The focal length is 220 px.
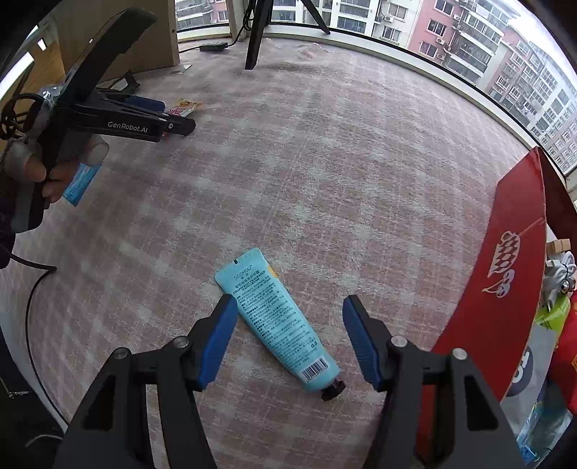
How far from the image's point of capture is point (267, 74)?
235 millimetres

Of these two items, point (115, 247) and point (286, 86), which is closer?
point (115, 247)

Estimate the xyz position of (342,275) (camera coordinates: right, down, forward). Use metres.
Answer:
(0.037, 0.025, 0.151)

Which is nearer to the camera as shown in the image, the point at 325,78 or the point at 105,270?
the point at 105,270

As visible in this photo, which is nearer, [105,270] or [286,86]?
[105,270]

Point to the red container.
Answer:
[505, 281]

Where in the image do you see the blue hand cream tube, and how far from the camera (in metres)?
(278, 321), 0.131 metres

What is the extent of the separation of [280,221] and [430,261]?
0.125 metres

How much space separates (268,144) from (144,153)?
13.9cm

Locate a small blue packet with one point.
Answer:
(81, 184)

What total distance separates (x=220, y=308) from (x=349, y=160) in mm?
160

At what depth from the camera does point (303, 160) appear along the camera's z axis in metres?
0.183

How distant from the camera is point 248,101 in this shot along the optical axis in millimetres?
212

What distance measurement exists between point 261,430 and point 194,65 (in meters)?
0.473

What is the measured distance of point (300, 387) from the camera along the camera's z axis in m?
0.126

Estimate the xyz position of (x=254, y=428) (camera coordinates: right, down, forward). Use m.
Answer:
(-0.025, 0.133, 0.114)

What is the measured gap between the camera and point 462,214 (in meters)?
0.169

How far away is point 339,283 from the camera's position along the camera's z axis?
15.0 cm

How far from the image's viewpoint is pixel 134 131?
0.123m

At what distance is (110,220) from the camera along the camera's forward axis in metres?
0.165
